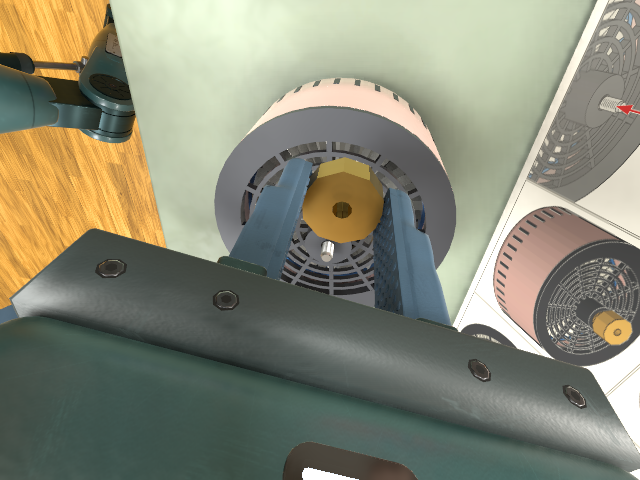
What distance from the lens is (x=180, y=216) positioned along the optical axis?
357mm

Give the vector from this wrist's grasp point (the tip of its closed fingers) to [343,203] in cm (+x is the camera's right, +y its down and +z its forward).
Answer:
(0.0, 0.4, 0.3)

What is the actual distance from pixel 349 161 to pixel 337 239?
0.116 ft

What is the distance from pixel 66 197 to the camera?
139.7cm

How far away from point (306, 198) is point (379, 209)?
0.031 m

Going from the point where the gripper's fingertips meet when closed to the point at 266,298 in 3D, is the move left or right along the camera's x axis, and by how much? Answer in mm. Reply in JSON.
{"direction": "left", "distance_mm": 21}

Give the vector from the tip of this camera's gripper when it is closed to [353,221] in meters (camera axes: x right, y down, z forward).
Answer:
(0.004, 0.013, -0.007)

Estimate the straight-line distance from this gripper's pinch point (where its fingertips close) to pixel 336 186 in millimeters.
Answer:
17

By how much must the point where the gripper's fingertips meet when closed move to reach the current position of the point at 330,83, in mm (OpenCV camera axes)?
(-4, -90, 83)

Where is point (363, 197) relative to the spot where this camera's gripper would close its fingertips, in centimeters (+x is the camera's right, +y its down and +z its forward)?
(0.7, 0.4, -1.4)

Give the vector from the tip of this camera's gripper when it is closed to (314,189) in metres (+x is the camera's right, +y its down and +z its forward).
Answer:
(-0.013, 0.000, -0.014)

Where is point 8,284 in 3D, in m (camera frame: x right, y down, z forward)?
(-1.730, 0.247, 1.827)

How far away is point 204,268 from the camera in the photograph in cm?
6.4

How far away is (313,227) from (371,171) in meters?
0.035

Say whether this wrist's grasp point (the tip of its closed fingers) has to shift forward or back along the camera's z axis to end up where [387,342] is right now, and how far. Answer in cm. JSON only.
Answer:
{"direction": "back", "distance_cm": 8.8}

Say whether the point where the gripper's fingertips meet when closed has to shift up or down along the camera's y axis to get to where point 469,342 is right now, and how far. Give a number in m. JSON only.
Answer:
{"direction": "down", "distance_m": 0.043}

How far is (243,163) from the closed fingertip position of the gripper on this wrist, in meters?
0.090

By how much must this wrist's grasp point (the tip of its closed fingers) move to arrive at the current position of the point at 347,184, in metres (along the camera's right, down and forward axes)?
(0.000, -0.001, -0.017)

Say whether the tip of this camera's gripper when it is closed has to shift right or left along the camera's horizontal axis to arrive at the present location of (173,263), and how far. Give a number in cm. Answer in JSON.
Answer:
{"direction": "left", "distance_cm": 3.9}

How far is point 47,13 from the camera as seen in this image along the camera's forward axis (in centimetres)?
97.8
